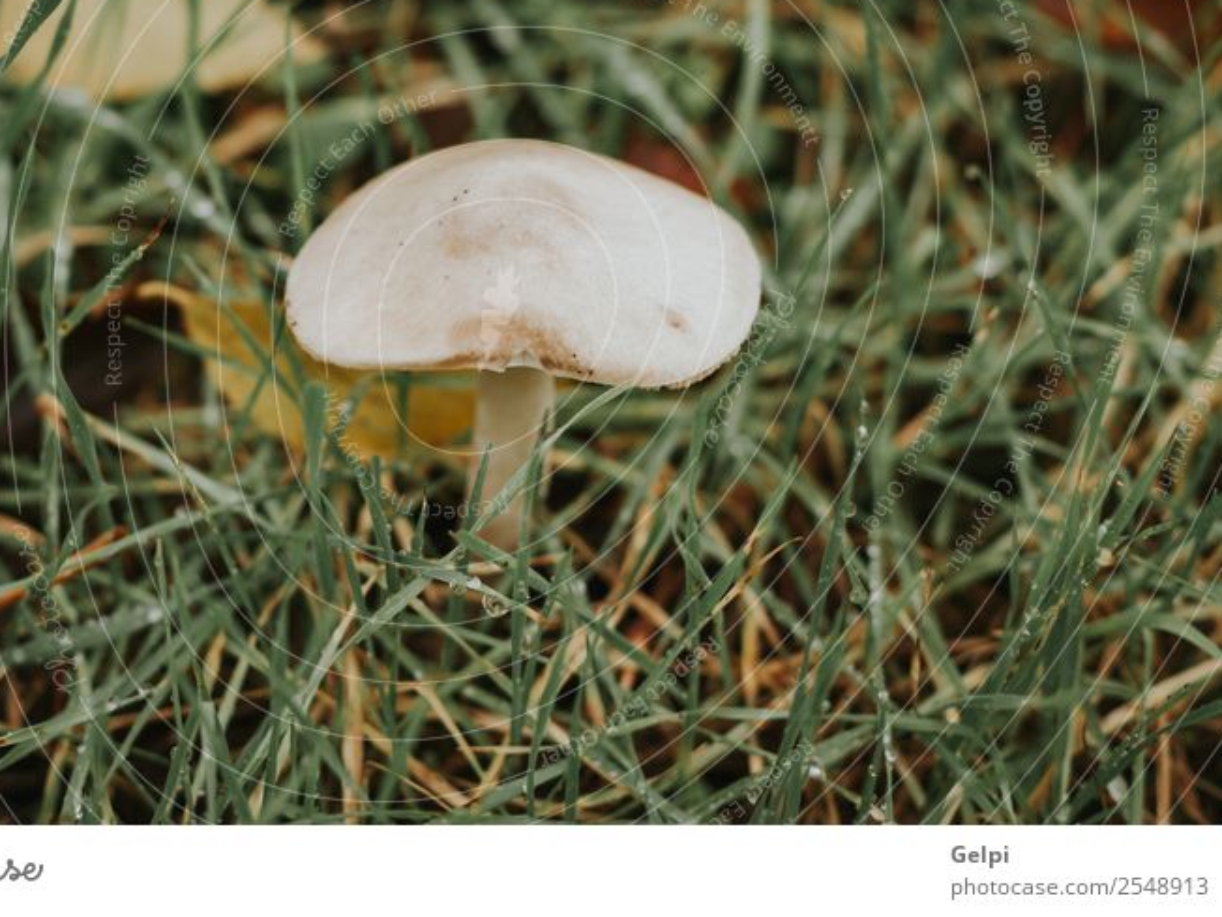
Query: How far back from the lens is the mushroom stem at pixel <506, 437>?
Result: 30.8 cm
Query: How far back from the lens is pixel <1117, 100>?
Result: 38.9 cm
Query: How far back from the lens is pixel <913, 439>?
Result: 33.3 cm
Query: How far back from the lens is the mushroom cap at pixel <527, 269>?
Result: 27.2 cm
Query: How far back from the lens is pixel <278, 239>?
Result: 35.2 cm
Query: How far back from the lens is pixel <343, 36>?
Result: 39.5 cm
